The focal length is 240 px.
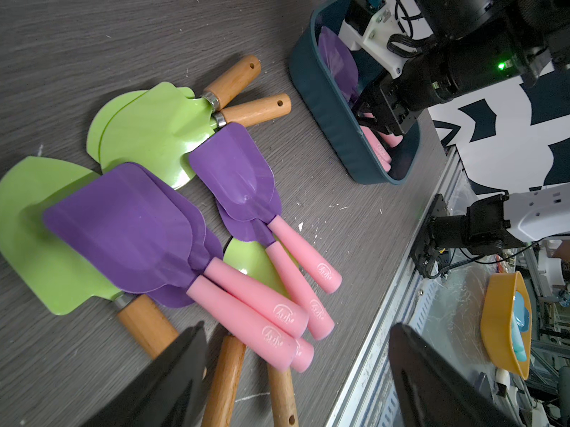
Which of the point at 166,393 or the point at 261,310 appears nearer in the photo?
the point at 166,393

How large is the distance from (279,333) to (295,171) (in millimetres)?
180

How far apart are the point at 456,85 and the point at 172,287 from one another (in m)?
0.315

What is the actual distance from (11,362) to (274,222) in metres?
0.202

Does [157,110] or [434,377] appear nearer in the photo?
[434,377]

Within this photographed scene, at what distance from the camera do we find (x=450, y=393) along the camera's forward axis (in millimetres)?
64

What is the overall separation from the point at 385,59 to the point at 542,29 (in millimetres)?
127

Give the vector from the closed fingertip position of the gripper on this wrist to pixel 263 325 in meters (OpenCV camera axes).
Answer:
(-0.021, 0.038, 0.103)

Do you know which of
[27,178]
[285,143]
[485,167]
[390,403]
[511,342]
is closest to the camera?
[27,178]

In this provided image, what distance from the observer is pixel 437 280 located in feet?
1.627

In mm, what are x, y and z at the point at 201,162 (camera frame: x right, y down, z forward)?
(-74, -44, 215)

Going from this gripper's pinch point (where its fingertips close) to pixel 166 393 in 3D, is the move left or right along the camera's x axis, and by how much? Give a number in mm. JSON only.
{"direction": "left", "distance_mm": 40}

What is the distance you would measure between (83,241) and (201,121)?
5.04 inches

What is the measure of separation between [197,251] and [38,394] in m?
0.124

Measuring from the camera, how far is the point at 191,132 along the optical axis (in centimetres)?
21.8

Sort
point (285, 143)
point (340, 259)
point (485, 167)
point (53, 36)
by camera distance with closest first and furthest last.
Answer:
point (53, 36) < point (285, 143) < point (340, 259) < point (485, 167)

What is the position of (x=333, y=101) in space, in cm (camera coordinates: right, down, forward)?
(6.1, -13.1, 28.9)

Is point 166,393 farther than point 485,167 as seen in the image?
No

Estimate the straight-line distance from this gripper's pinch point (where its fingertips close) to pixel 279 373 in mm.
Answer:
169

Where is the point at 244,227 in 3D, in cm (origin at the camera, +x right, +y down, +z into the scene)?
(-4.0, 1.3, 24.4)

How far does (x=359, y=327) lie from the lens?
349mm

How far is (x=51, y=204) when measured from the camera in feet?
0.542

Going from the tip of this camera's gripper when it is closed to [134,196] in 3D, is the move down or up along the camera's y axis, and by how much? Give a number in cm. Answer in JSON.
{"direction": "up", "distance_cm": 5.9}

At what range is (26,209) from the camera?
15.6 centimetres

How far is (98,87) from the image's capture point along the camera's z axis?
0.196m

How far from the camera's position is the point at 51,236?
0.531 feet

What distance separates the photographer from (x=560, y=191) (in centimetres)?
32.8
